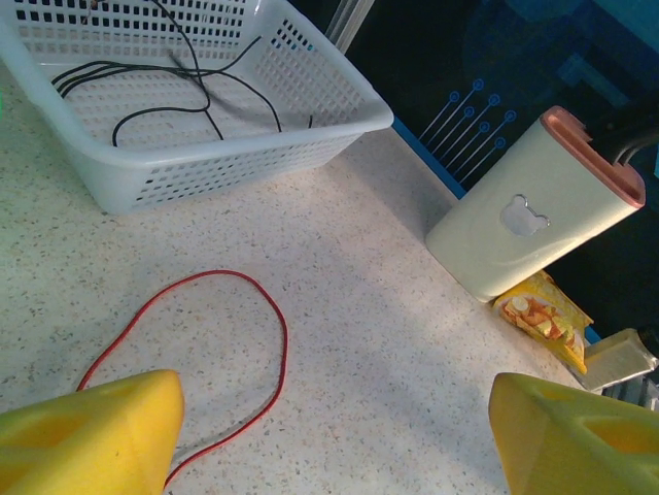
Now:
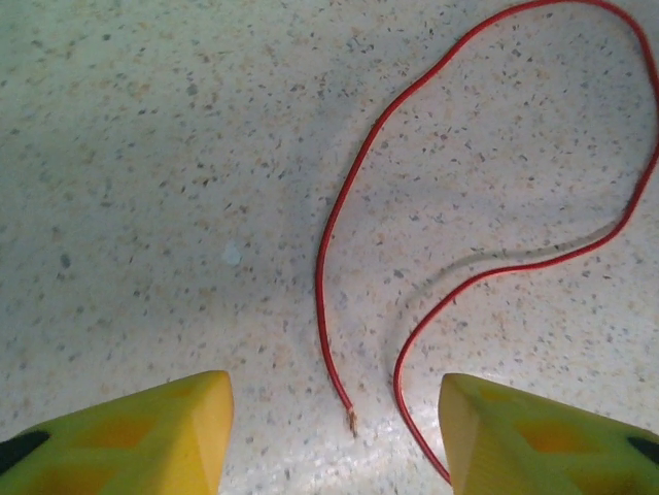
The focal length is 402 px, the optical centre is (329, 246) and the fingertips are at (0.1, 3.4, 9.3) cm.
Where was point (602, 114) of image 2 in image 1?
[246, 330]
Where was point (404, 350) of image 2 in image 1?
out of view
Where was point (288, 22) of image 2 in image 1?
out of view
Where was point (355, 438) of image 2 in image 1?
out of view
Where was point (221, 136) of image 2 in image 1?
out of view
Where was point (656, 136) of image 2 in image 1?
[283, 333]
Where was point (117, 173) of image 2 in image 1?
out of view
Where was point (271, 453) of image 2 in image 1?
out of view
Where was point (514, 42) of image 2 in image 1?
[176, 305]
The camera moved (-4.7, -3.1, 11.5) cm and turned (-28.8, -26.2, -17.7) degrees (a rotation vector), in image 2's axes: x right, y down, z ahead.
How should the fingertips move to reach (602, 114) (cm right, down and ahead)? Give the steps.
In image 1: (246, 330)
Lens distortion: small
Without the rotation = (246, 330) rotated by (28.8, 26.2, 17.7) degrees = (445, 122)
Parallax in x = 445 - 602 = -157 px
Pixels from centre = 445 - 329 = 116 px
Depth = (focal length × move right - pixels from centre × move ahead) / parallax = (402 × (-4.7) - 116 × 11.5) / (-157) = (-1889.4 - 1334) / (-157) = -3223.4 / (-157) = 20.5 cm
Right of the camera ≈ 14.1 cm
Down from the camera ≈ -6.8 cm
From the fingertips = (right, down, depth) - fingertips = (14.1, -6.8, 20.5) - (0.1, 3.4, 9.3) = (14.0, -10.2, 11.2) cm
If I closed now, would that point be between the fingertips? no
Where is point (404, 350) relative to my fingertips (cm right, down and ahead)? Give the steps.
In image 1: out of view, so can't triangulate
Estimated depth ≈ 16.7 cm
Right of the camera = (x - centre x) × depth / focal length = (404 - 329) × 16.7 / 402 = 3.1 cm
Down from the camera = (y - centre y) × depth / focal length = (350 - 246) × 16.7 / 402 = 4.3 cm
From the fingertips = (right, down, depth) - fingertips = (3.1, 4.3, 16.7) - (0.1, 3.4, 9.3) = (3.0, 0.9, 7.4) cm
If I closed now, would that point be between the fingertips? no
